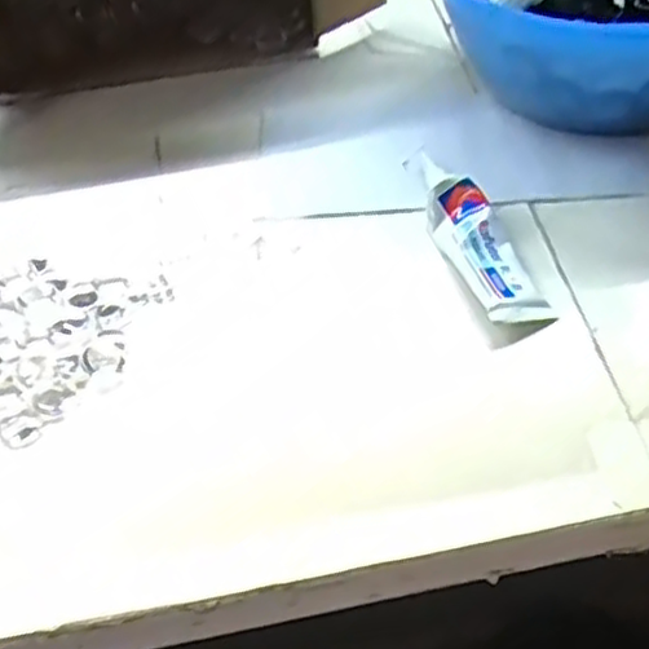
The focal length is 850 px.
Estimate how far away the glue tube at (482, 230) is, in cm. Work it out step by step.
Edges: (421, 151), (525, 325)
Physical size: about 11.2 cm
Size in the image = sqrt((525 - 421)^2 + (325 - 151)^2) = 203 px
Distance from the camera = focal length * physical size / size in the image = 850 * 11.2 / 203 = 46.9 cm
